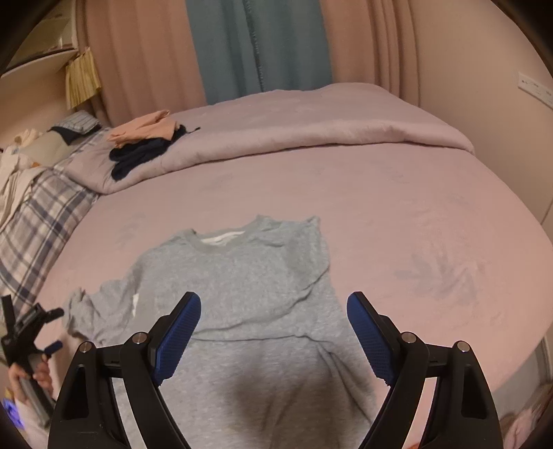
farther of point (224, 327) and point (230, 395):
Point (224, 327).
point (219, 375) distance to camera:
21 cm.
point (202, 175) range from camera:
60 cm.
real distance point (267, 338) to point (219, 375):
8 cm.
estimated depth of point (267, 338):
24 cm.
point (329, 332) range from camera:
23 cm.
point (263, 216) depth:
39 cm.
